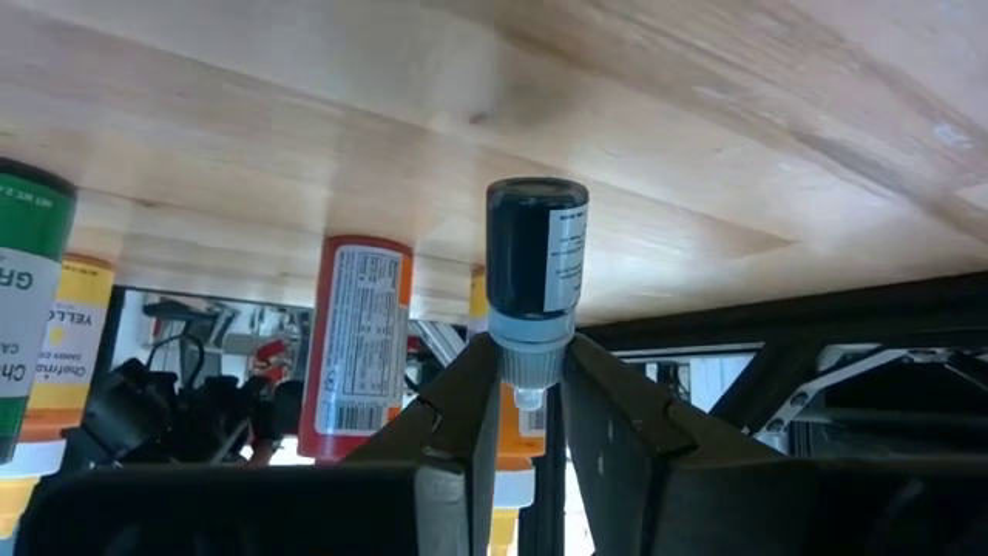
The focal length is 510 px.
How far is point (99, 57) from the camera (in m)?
0.087
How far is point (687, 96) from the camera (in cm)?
8.9
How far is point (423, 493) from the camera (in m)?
0.035
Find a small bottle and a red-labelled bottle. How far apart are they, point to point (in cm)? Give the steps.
Small bottle: at (536, 206), depth ≈ 8.8 cm
Red-labelled bottle: at (355, 380), depth ≈ 16.8 cm
Offset across the image ≈ 7.1 cm
Depth offset = 16.8 − 8.8 = 8.0 cm
Distance = √(offset across the image² + depth offset²) = √(7.1² + 8.0²) = 10.7 cm
